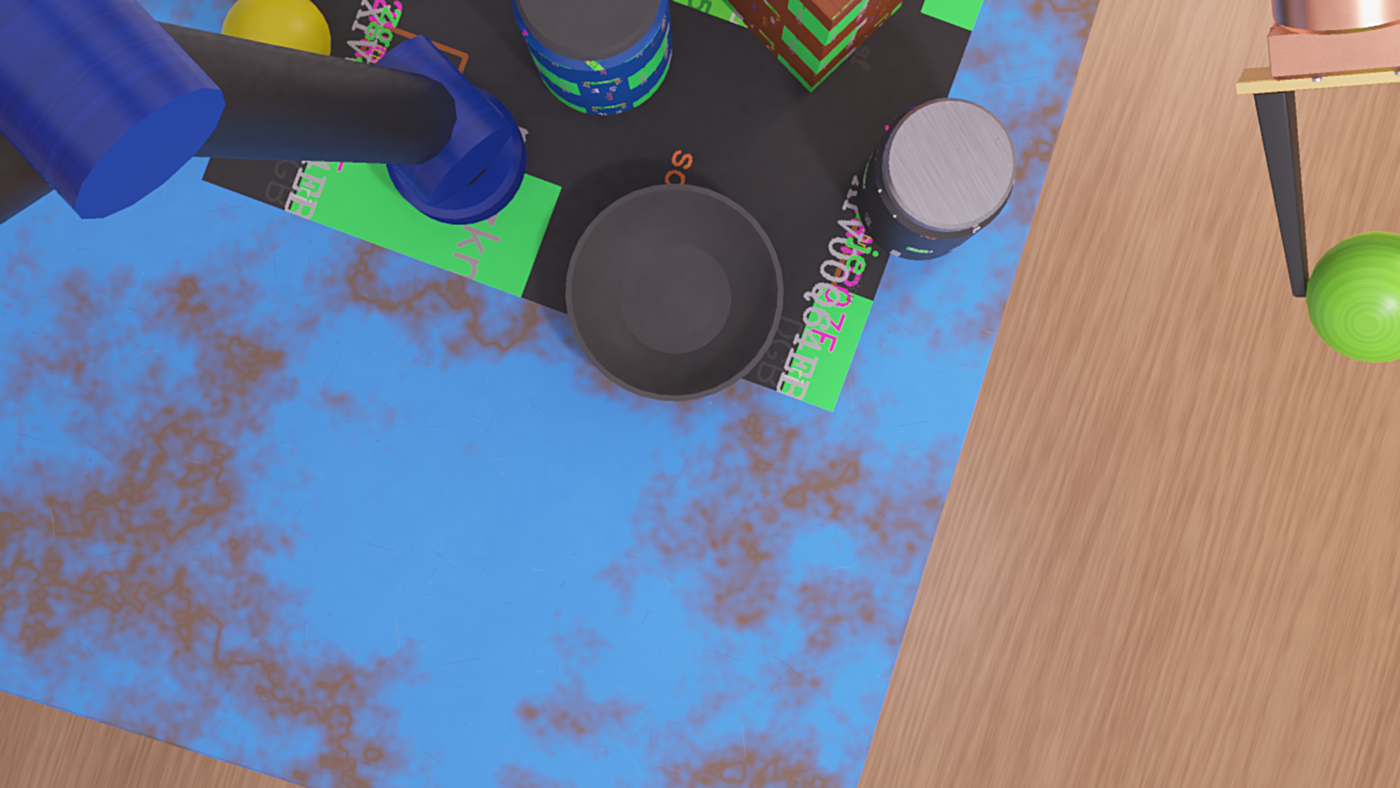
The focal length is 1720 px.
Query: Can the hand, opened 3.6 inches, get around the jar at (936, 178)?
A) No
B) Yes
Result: B) Yes
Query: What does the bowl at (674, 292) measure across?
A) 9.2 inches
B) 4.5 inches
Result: B) 4.5 inches
